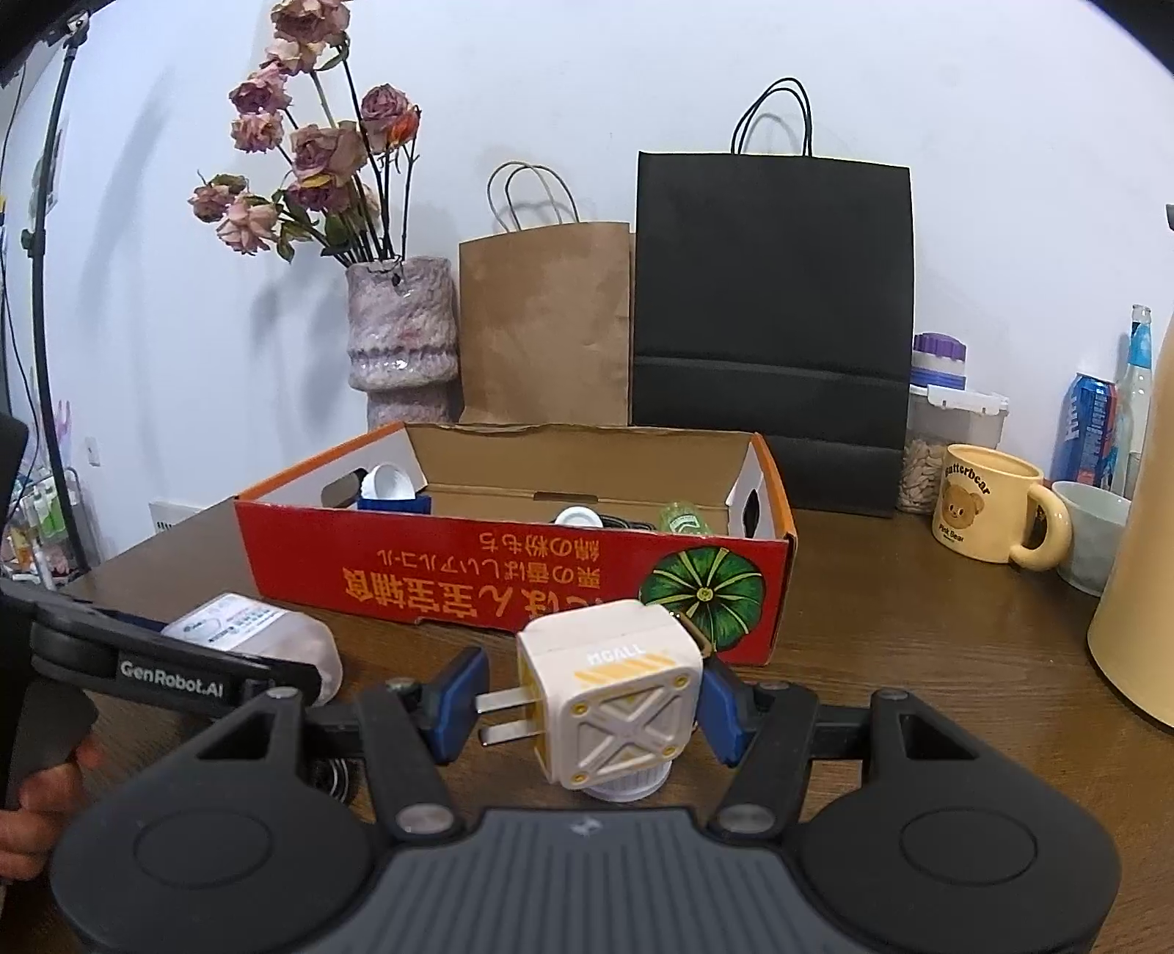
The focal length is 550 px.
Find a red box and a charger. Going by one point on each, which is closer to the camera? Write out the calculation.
Red box: pixel (491, 561), depth ≈ 26.7 cm
Charger: pixel (609, 677), depth ≈ 11.7 cm
Depths: 11.7 < 26.7
Closer to the camera: charger
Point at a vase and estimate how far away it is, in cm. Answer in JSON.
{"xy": [401, 346], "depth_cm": 54.3}
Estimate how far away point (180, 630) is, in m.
0.207
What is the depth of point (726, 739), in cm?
10.0
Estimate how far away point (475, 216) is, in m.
0.580
